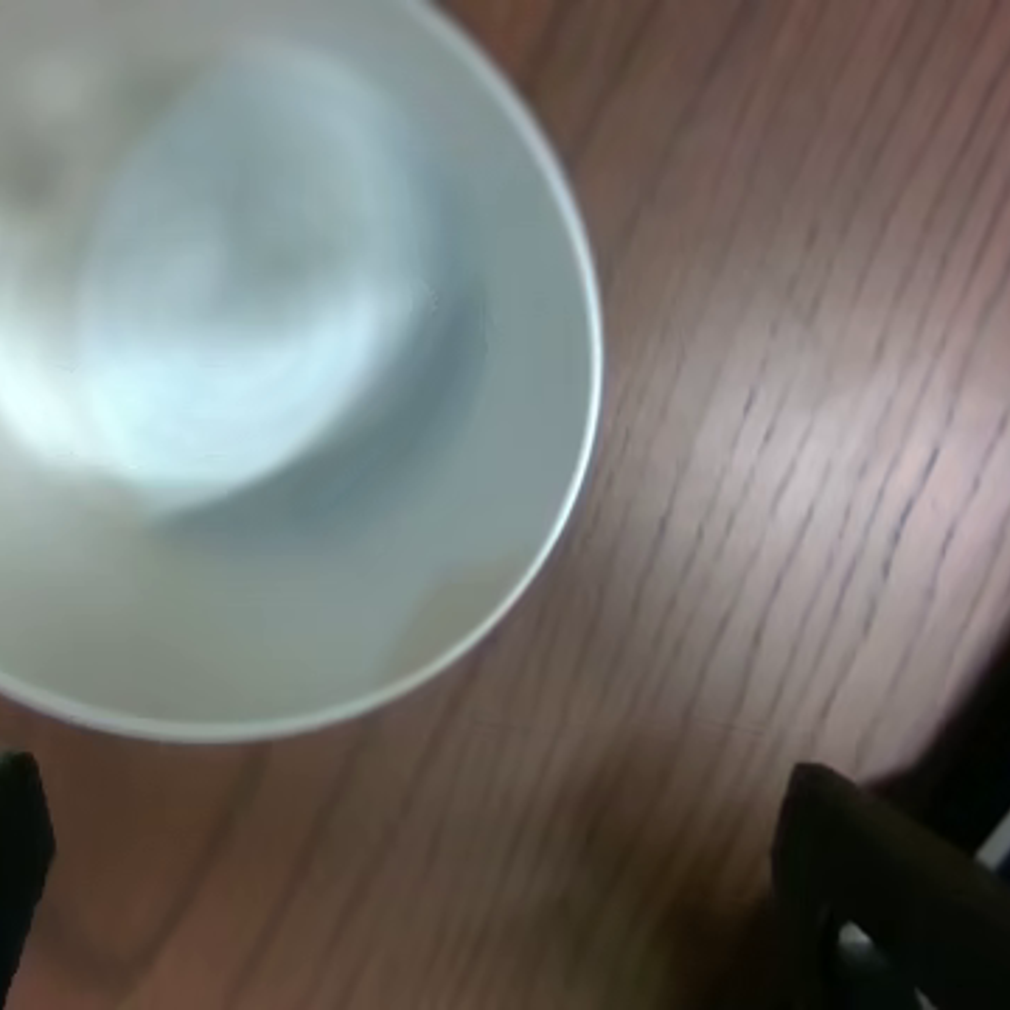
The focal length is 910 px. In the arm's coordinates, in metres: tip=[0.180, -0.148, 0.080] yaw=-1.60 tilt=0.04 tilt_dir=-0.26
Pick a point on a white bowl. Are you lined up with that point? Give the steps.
White bowl: pixel (228, 621)
Spot straight below the gripper: (396, 534)
Offset right in the picture ≈ -0.032 m
Offset up in the picture ≈ -0.017 m
Picture right, in the arm's axes = (cos(yaw), sin(yaw)) = (cos(-1.60), sin(-1.60)) = (-0.029, -1.000)
Picture up, in the arm's axes = (-sin(yaw), cos(yaw)) = (1.000, -0.029)
Move = offset right * picture right + offset up * picture up = -0.032 * (-0.029, -1.000) + (-0.017) * (1.000, -0.029) = (-0.016, 0.032) m
New position = tip + move = (0.180, -0.148) + (-0.016, 0.032) = (0.164, -0.116) m
Distance to move = sqrt((-0.016)^2 + 0.032^2) = 0.036 m
Lined up (within 0.02 m)? 0.036 >= 0.02, so no
